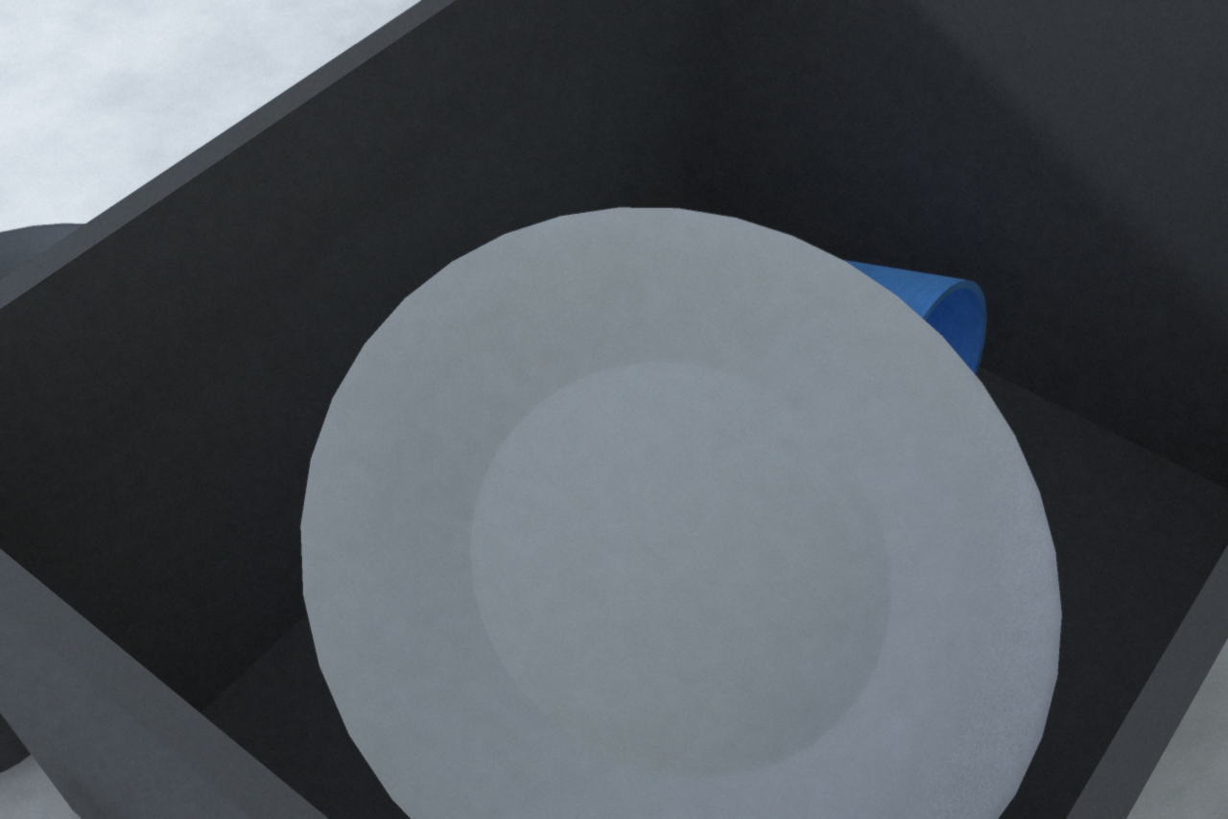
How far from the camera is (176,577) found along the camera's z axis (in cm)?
47.1

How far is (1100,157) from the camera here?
1.706 feet

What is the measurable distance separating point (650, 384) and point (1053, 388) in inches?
8.98

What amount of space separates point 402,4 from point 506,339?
1.466 feet

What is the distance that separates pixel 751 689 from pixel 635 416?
0.324 ft

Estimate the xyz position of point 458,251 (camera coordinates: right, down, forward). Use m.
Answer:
(-0.059, -0.059, 0.517)

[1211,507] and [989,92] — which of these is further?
[1211,507]

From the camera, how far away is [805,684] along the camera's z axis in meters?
0.440

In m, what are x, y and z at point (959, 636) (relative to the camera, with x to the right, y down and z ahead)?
(0.114, 0.075, 0.451)

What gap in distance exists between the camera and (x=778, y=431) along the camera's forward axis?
47.7 cm

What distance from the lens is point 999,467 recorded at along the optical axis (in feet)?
1.551

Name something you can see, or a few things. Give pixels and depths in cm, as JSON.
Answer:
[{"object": "plate", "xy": [676, 540], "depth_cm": 45.1}]

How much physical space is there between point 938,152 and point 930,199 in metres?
0.025

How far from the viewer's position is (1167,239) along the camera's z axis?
0.524 metres

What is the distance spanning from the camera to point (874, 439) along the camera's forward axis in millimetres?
479

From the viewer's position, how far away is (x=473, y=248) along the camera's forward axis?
0.524m

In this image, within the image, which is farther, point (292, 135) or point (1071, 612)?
point (1071, 612)

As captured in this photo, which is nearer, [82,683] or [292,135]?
[82,683]
